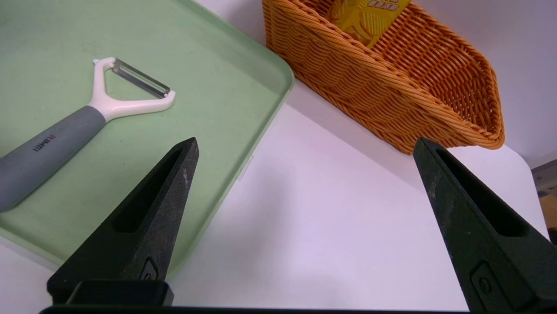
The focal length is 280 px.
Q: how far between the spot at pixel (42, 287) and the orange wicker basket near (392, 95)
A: 298mm.
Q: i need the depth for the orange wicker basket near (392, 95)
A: 274mm.
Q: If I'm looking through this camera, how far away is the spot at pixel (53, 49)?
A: 224mm.
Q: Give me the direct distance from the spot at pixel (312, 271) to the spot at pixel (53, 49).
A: 271mm.
